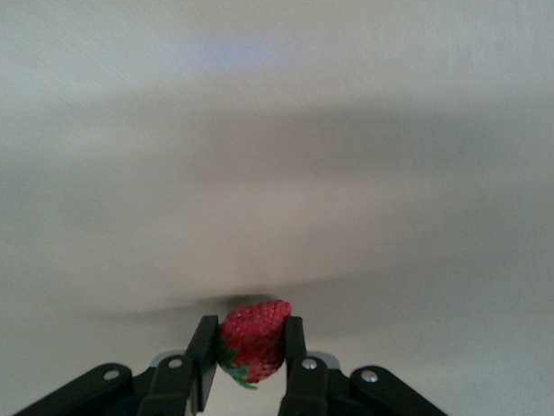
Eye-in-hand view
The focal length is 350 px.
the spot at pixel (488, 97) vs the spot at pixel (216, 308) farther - The spot at pixel (216, 308)
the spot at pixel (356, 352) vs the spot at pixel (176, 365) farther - The spot at pixel (356, 352)
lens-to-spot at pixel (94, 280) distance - 16.1 cm
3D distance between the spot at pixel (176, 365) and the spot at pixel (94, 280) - 7.1 cm
